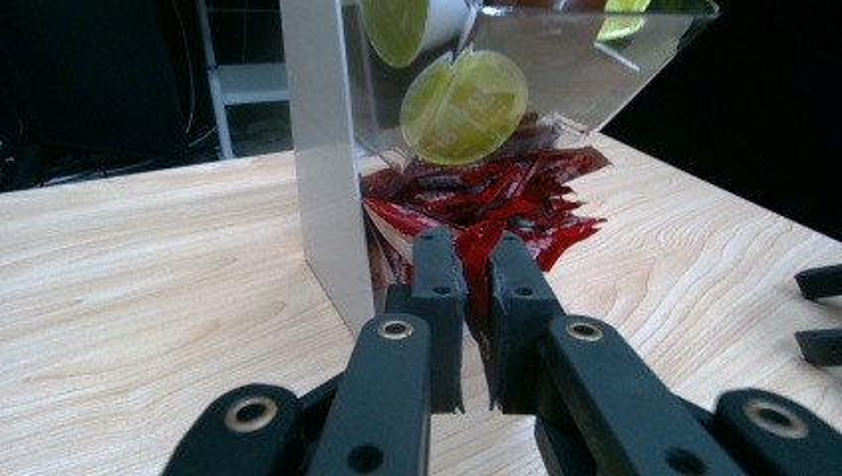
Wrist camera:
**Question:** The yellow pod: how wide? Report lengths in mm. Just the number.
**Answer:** 53

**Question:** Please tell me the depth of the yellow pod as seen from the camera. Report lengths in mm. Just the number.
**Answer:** 172

